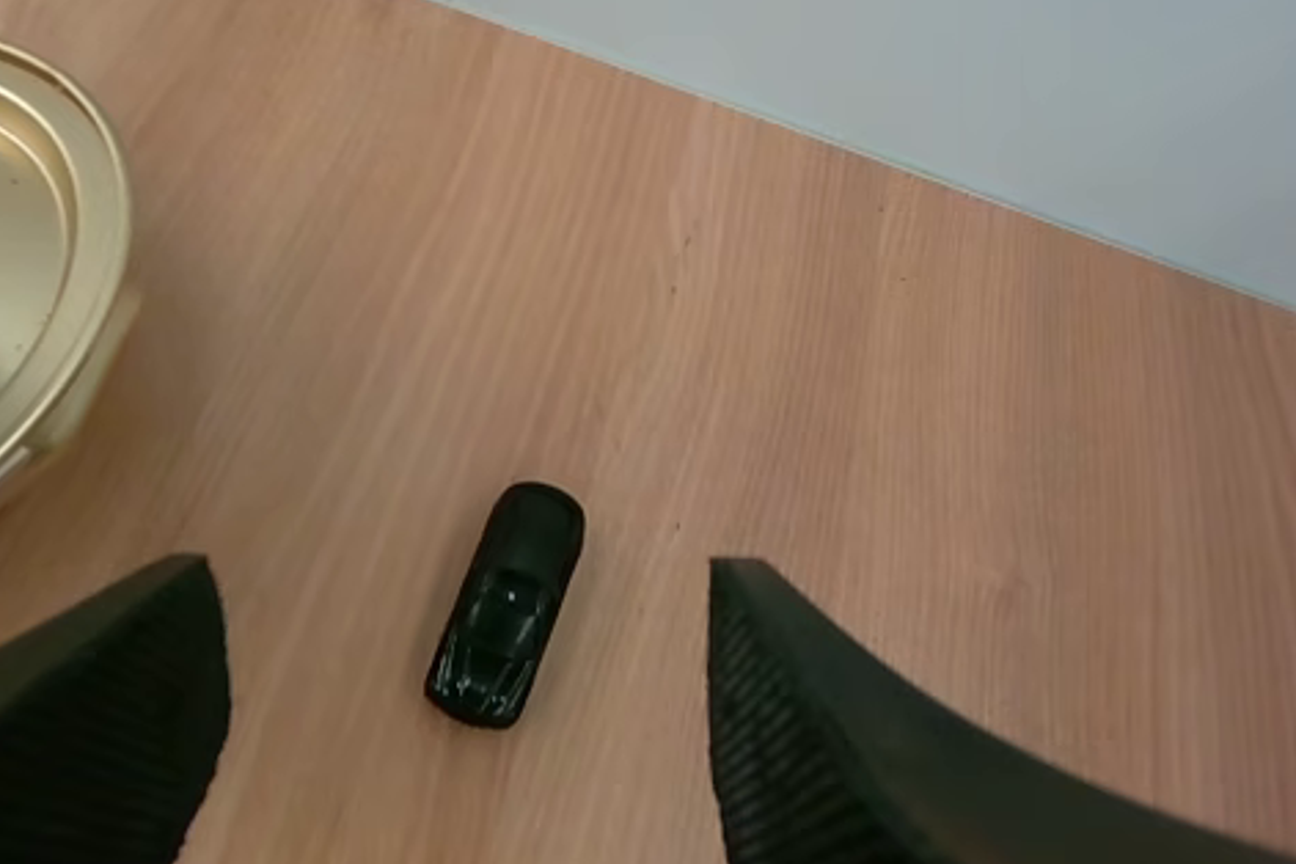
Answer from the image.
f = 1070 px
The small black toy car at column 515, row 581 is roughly 2.7 centimeters across.
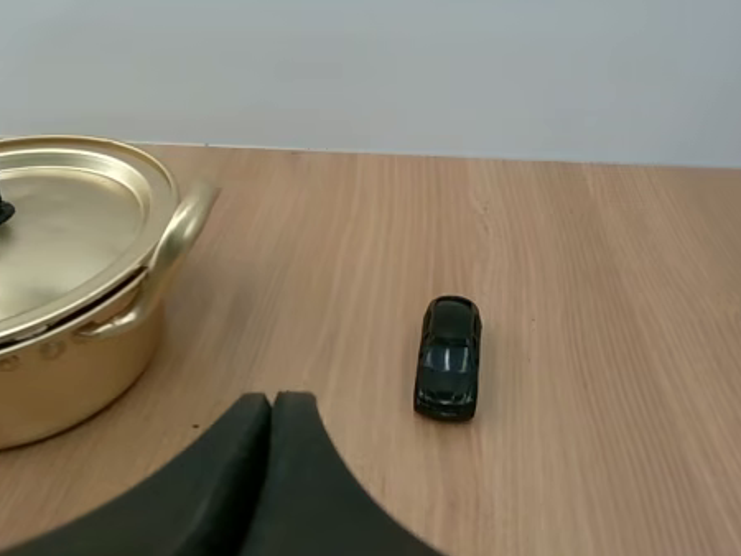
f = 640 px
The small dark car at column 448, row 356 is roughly 2.6 centimeters across.
